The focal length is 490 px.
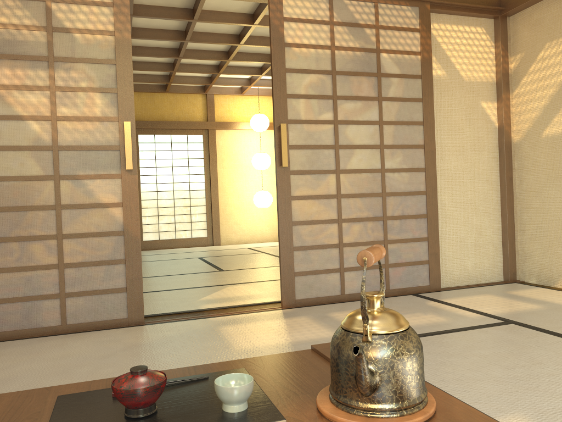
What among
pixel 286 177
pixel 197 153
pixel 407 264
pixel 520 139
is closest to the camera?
pixel 286 177

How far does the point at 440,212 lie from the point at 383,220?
1.95 feet

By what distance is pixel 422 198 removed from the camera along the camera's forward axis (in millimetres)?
3791

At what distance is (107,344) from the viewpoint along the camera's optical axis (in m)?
2.66

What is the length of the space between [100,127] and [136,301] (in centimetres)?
112

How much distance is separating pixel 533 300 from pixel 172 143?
715cm

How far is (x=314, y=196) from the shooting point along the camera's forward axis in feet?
11.5

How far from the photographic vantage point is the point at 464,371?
2016 millimetres

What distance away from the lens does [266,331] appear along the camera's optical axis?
2793 mm

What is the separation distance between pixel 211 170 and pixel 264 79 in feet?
6.38

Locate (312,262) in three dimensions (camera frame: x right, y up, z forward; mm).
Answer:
(223, -373, 3500)

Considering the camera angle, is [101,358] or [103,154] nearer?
[101,358]

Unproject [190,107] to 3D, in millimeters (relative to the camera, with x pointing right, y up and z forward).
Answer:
(-1707, 1956, 9203)

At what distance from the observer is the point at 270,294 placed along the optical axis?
3.96 metres

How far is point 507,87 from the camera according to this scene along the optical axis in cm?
410

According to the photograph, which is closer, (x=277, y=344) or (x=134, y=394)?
(x=134, y=394)

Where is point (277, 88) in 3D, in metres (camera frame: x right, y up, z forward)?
(-0.02, 0.86, 3.41)

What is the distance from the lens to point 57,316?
2973 millimetres

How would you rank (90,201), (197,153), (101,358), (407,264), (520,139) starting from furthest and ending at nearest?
1. (197,153)
2. (520,139)
3. (407,264)
4. (90,201)
5. (101,358)

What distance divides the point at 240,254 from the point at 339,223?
405 centimetres

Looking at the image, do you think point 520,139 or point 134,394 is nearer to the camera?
point 134,394

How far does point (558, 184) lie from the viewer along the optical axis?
3.72m

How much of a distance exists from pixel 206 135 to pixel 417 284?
251 inches
